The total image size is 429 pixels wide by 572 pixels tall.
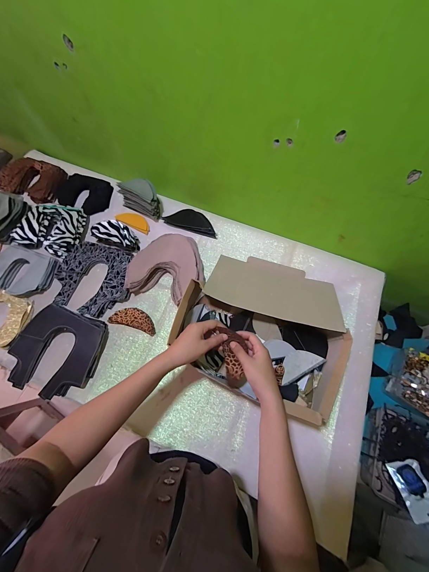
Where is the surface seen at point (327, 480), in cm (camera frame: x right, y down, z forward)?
(22.0, 37.9, 45.4)

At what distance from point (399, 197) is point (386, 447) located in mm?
565

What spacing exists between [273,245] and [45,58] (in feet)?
2.213

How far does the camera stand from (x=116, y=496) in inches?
8.63

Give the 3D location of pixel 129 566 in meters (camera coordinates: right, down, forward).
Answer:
(-0.064, 0.209, 0.174)

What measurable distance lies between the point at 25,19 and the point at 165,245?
496mm

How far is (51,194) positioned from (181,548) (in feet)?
2.861

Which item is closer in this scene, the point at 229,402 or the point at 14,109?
the point at 229,402

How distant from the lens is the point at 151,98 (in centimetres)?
49.8

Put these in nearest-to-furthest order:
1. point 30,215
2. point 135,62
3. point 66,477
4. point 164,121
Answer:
point 66,477 → point 135,62 → point 164,121 → point 30,215

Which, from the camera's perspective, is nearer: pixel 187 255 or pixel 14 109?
pixel 187 255

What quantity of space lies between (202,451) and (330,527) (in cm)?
26.4

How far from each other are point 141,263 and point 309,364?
18.49 inches

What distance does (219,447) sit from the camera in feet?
1.566

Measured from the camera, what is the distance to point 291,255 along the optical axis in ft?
2.170

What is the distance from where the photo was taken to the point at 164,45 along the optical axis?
407mm

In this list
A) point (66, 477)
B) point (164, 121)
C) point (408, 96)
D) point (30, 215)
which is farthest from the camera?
point (30, 215)

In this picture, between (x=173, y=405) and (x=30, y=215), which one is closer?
(x=173, y=405)

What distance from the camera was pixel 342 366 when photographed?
1.494 ft

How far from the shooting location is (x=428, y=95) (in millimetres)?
330

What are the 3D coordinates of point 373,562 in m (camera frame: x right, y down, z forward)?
(0.331, 0.574, 0.482)

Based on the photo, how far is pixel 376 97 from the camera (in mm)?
358

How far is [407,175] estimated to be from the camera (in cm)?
42.2
